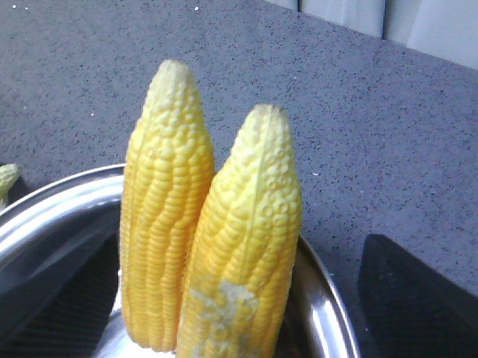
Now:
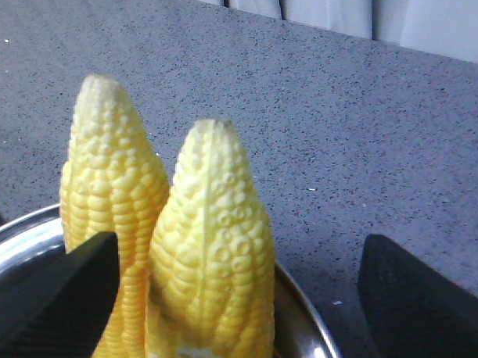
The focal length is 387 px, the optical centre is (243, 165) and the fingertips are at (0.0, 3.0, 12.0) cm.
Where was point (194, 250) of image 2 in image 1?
[246, 206]
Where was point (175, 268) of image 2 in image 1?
[228, 219]
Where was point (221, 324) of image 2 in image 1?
[258, 267]
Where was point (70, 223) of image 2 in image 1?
[135, 180]
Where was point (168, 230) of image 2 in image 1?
[225, 190]
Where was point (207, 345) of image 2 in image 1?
[245, 282]
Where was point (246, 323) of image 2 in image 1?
[276, 267]
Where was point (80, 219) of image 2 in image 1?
[145, 177]
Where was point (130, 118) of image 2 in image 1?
[194, 98]
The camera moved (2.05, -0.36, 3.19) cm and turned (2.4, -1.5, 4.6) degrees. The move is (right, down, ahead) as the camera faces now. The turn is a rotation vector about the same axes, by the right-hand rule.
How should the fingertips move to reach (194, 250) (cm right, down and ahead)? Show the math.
Same point in image 1: (246, 206)
Lens distortion: small
Without the rotation = (246, 206) rotated by (-2.4, 1.5, -4.6) degrees = (260, 222)
Disparity in x = 260 - 194 = 66 px
Pixels from centre = 260 - 243 = 17 px
Depth = (focal length * move right - pixels from centre * move ahead) / disparity = (387 * 2.05 - 17 * 3.19) / 66 = (793.35 - 54.23) / 66 = 739.12 / 66 = 11.2 cm
Right of the camera = (x - centre x) * depth / focal length = (194 - 243) * 11.2 / 387 = -1.4 cm
Down from the camera = (y - centre y) * depth / focal length = (250 - 165) * 11.2 / 387 = 2.5 cm
Offset = (right, down, depth) - fingertips = (-1.4, 2.5, 11.2) - (0.0, 3.0, 12.0) = (-1.4, -0.5, -0.8) cm
Would the fingertips close on that exact spot? yes
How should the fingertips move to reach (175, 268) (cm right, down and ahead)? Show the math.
Same point in image 1: (228, 219)
Lens distortion: small
Without the rotation = (228, 219) rotated by (-2.4, 1.5, -4.6) degrees = (243, 236)
Disparity in x = 243 - 175 = 68 px
Pixels from centre = 243 - 243 = 0 px
Depth = (focal length * move right - pixels from centre * move ahead) / disparity = (387 * 2.05 - 0 * 3.19) / 68 = (793.35 - 0) / 68 = 793.35 / 68 = 11.7 cm
Right of the camera = (x - centre x) * depth / focal length = (175 - 243) * 11.7 / 387 = -2.1 cm
Down from the camera = (y - centre y) * depth / focal length = (268 - 165) * 11.7 / 387 = 3.1 cm
Offset = (right, down, depth) - fingertips = (-2.1, 3.1, 11.7) - (0.0, 3.0, 12.0) = (-2.1, 0.1, -0.3) cm
Would the fingertips close on that exact spot? maybe
